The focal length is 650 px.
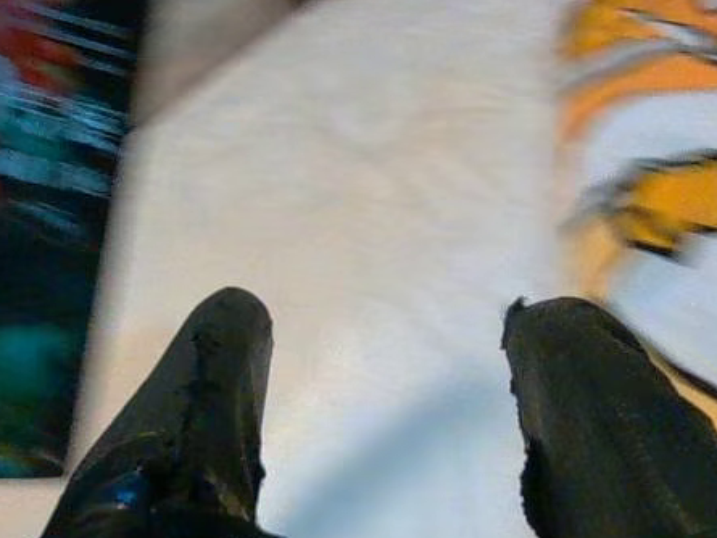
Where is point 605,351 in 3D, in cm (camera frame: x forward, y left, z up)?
(8.0, -3.0, -1.0)

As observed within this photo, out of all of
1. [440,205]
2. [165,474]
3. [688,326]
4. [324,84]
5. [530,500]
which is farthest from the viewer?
[324,84]

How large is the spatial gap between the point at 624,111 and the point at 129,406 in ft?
1.388

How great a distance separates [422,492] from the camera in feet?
1.036

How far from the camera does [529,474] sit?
0.088 metres

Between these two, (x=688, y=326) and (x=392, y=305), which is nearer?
(x=688, y=326)

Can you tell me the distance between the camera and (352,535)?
0.314 meters

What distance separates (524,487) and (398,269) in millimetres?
392

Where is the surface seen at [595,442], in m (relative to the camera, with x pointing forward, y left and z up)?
(0.069, -0.025, -0.018)

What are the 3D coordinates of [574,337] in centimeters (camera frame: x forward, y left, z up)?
(8.2, -2.7, -0.9)

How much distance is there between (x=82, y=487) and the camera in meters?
0.063

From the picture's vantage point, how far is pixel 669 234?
316 millimetres

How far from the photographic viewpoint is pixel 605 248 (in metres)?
0.336

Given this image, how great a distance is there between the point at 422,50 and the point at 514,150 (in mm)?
392

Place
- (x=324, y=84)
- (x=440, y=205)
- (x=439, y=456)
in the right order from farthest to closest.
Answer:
(x=324, y=84)
(x=440, y=205)
(x=439, y=456)

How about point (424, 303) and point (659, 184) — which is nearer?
point (659, 184)

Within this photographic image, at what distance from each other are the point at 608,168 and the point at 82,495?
386mm

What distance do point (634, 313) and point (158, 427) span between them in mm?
263

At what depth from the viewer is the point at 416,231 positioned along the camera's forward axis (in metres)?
0.513

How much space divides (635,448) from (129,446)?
51 mm

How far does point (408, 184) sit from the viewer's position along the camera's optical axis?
0.587m

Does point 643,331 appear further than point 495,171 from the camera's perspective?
No

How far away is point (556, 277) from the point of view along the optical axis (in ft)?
1.297
